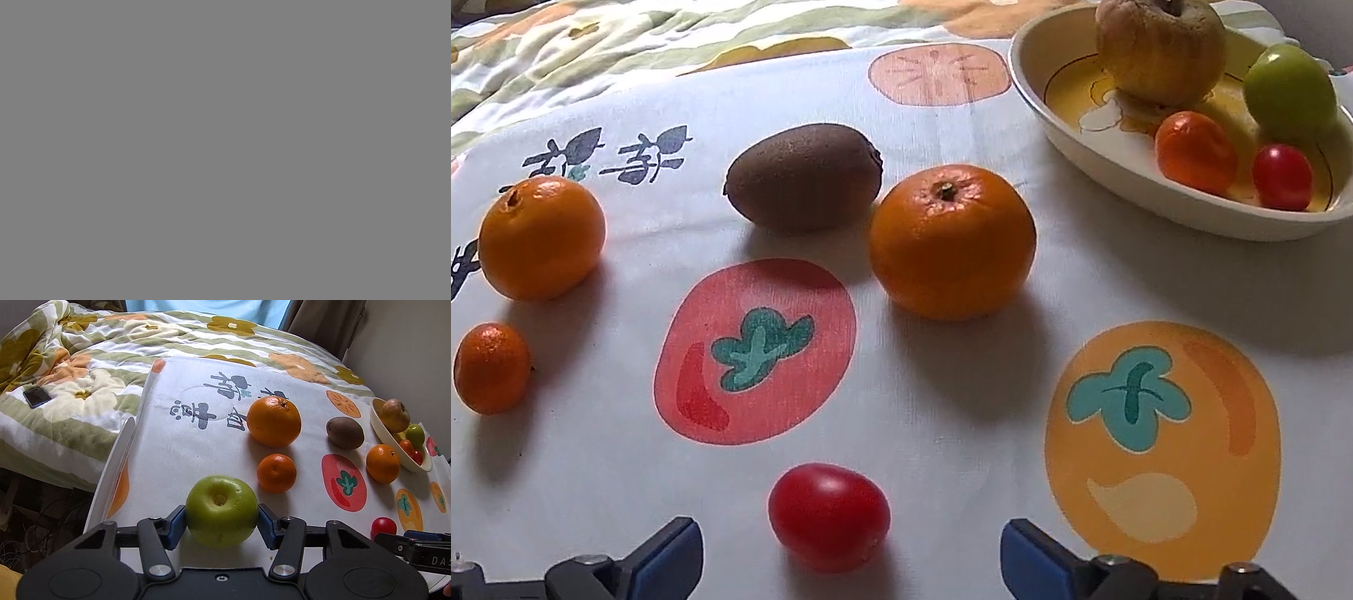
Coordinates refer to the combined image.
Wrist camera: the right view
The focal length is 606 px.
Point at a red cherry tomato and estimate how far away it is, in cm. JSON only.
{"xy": [829, 516], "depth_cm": 16.0}
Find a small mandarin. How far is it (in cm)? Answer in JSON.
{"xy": [492, 369], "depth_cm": 20.8}
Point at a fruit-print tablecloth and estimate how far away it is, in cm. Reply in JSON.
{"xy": [1002, 407], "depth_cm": 19.7}
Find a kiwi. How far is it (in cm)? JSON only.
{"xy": [804, 174], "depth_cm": 23.2}
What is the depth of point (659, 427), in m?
0.212
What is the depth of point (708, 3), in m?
0.886
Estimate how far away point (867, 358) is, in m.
0.215
